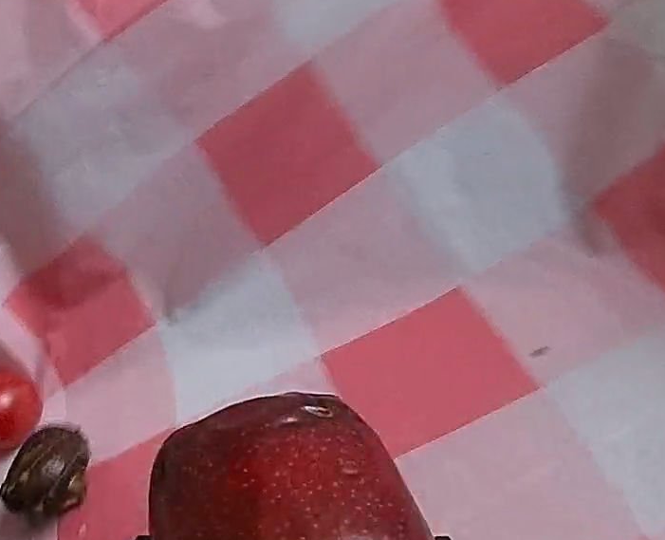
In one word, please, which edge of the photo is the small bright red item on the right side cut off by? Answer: Left
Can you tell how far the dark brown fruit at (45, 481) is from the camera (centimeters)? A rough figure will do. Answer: 17 centimetres
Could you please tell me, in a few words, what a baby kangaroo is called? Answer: A joey
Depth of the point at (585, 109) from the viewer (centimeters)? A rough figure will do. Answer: 20 centimetres
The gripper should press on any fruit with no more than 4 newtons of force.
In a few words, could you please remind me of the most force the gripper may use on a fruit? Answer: 4 newtons
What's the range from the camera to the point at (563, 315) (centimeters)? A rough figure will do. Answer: 18 centimetres
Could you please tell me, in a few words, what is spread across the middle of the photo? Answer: A checked tablecloth
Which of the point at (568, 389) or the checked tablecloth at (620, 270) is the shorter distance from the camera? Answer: the point at (568, 389)
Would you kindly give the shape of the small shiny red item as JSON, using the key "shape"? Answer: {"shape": "round"}
